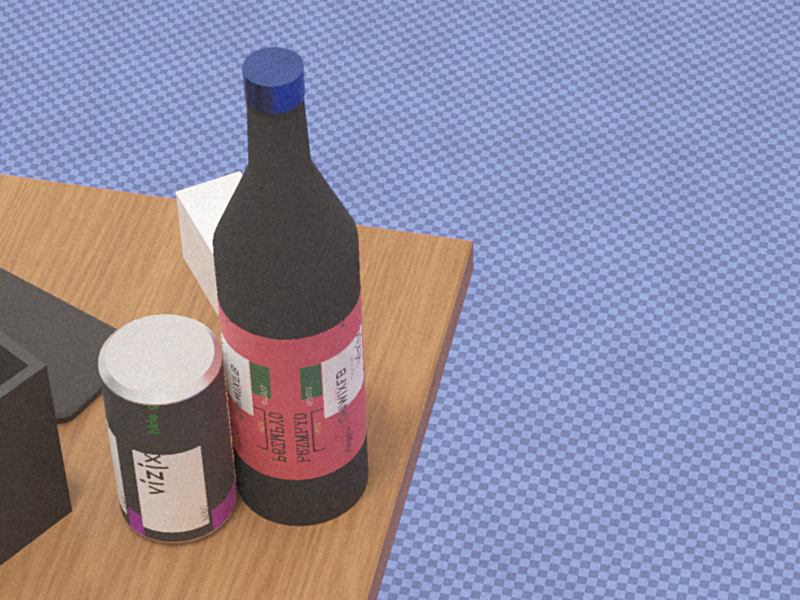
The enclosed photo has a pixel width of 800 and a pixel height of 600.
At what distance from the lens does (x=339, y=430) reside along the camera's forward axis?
4.301ft

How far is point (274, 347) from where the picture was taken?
125.3cm

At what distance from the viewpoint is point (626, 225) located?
262.5 centimetres

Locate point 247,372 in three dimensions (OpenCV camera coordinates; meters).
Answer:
(-0.081, 0.038, 1.276)

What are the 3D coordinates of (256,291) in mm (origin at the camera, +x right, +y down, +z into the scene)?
(-73, -4, 1227)

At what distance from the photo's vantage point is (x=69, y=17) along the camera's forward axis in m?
2.901

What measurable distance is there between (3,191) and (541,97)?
1.303m

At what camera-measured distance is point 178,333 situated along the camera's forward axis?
4.241 feet

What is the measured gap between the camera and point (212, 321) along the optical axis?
1470mm

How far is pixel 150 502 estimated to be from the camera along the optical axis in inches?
51.98

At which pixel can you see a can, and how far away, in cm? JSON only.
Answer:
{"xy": [168, 427], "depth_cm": 127.5}

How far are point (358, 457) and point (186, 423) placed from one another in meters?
0.114

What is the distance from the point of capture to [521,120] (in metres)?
2.752

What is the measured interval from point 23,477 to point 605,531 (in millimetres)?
1092

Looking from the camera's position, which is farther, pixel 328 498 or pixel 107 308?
pixel 107 308

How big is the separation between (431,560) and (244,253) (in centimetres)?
111.7

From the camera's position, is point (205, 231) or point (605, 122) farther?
point (605, 122)

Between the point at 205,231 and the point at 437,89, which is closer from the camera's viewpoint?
the point at 205,231
